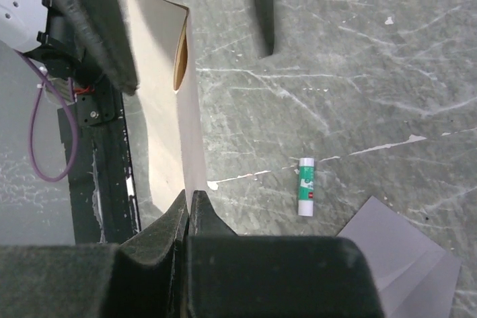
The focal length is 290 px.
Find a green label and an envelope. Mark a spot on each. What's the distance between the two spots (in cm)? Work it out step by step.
Green label: at (306, 171), depth ≈ 40.7 cm
Envelope: at (415, 269), depth ≈ 37.8 cm
Difference across the image ≈ 18.5 cm
Depth difference = 40.7 - 37.8 = 2.9 cm
Distance = √(difference across the image² + depth difference²) = √(18.5² + 2.9²) = 18.7 cm
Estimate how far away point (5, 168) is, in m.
0.538
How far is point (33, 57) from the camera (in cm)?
39.8
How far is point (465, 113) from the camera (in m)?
0.390
